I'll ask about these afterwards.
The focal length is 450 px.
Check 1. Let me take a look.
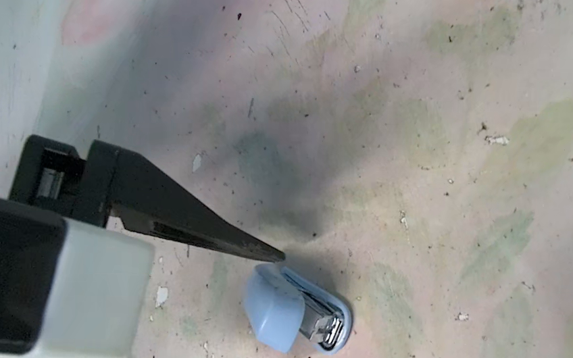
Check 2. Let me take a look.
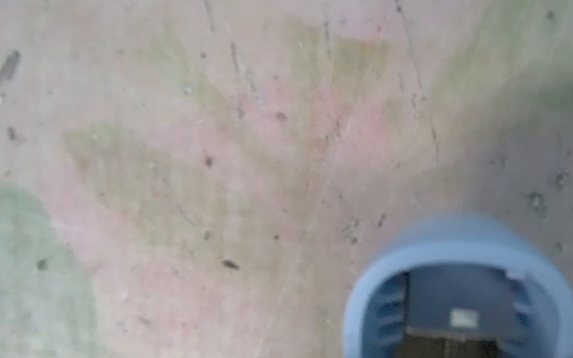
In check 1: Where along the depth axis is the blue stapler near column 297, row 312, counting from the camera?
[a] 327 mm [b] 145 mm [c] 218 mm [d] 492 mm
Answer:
[c] 218 mm
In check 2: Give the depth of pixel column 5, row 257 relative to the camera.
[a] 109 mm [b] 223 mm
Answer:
[a] 109 mm
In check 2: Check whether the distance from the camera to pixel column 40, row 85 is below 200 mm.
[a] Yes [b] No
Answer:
[a] Yes
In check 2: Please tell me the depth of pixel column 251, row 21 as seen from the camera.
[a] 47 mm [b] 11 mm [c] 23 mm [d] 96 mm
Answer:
[d] 96 mm
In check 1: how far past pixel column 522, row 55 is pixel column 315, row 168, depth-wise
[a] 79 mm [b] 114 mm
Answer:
[a] 79 mm
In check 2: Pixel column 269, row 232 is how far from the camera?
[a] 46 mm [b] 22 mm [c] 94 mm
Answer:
[c] 94 mm
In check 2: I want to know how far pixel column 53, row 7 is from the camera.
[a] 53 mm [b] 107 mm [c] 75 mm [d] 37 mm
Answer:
[b] 107 mm
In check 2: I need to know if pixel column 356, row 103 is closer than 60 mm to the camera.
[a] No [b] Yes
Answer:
[a] No
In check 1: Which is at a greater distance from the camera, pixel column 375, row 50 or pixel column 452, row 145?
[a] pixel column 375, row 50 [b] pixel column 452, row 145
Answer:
[a] pixel column 375, row 50
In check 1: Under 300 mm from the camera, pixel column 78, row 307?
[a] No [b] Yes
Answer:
[b] Yes
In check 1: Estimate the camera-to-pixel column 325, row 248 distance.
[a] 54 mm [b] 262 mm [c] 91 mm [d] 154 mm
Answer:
[b] 262 mm
